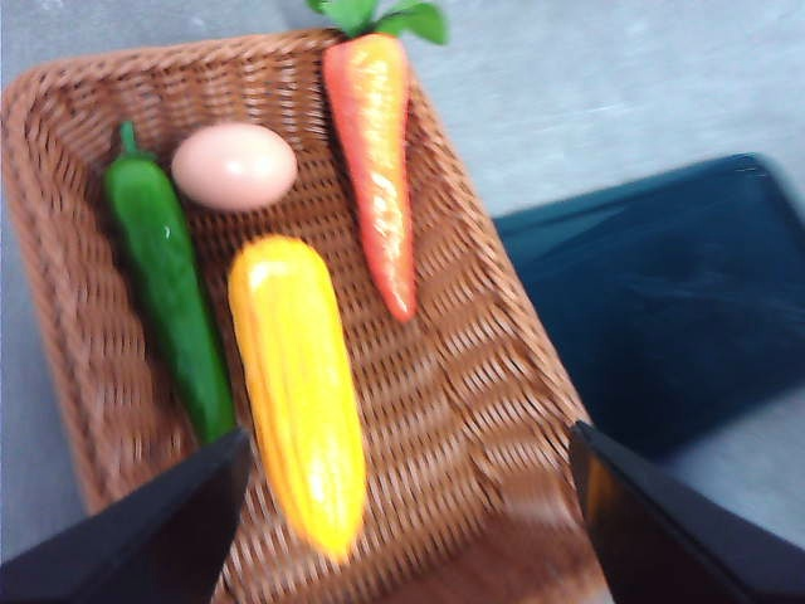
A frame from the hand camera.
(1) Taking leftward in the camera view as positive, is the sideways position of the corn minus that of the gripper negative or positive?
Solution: positive
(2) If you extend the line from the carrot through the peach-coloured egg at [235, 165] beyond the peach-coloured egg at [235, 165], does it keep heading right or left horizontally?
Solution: left
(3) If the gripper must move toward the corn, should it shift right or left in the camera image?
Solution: left
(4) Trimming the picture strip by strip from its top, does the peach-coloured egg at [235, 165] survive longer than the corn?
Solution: no
